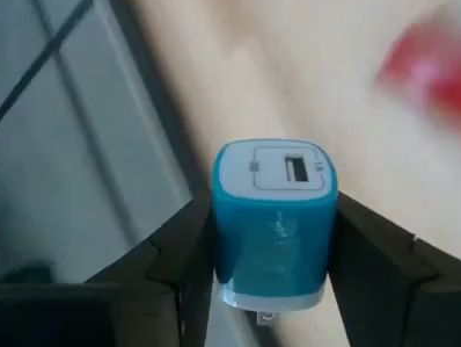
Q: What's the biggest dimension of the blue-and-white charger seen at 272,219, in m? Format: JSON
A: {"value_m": 0.043}
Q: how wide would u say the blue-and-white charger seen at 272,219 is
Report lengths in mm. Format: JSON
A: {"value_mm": 26}
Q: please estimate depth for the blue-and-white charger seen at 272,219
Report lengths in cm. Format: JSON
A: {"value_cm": 8.3}
